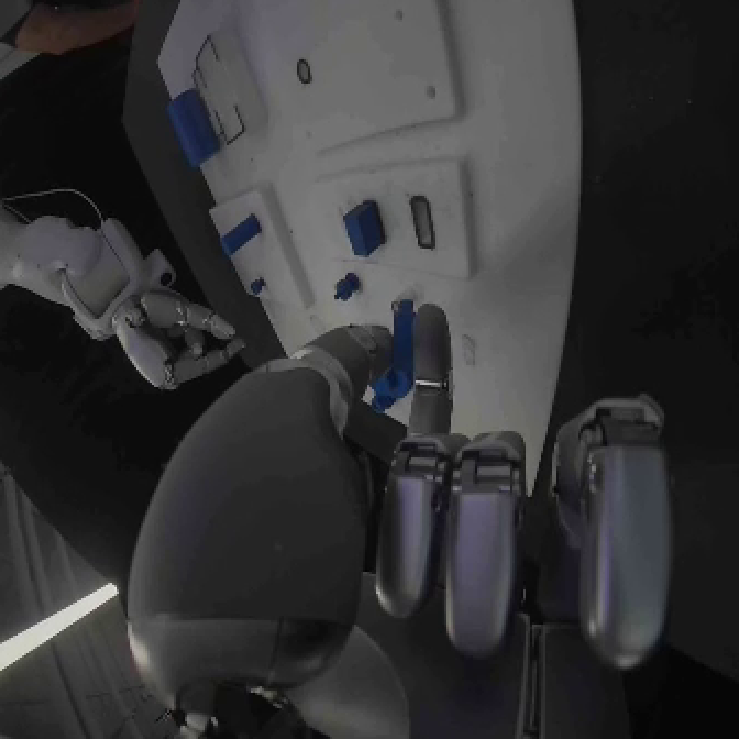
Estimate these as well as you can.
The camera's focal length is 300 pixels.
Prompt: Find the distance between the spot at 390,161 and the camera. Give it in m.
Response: 0.156

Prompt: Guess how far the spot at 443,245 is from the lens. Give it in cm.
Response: 15.5

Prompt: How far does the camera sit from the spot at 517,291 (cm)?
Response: 14.6

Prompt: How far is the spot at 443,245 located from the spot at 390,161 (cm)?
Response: 4.9

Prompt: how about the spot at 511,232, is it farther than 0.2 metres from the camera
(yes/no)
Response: no

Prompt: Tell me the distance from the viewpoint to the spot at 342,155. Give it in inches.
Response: 6.9

